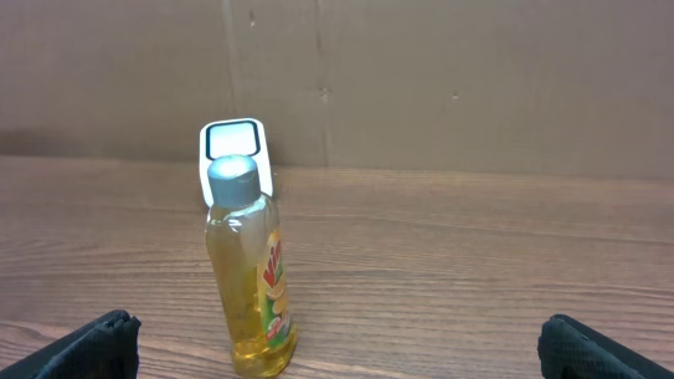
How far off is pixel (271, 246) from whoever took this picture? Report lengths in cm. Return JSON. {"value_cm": 26.6}
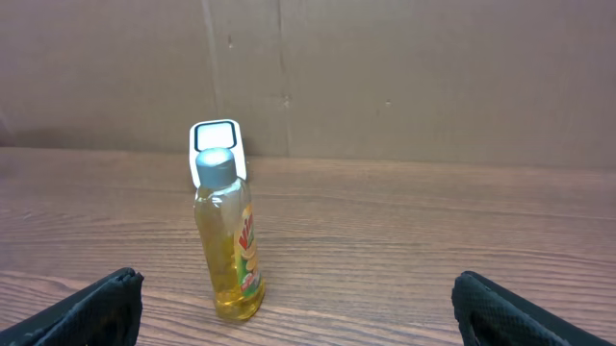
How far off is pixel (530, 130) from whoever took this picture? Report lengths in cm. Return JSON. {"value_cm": 53.9}
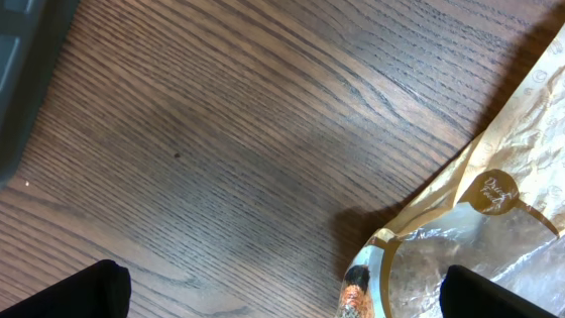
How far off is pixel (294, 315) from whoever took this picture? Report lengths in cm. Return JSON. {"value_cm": 20.8}
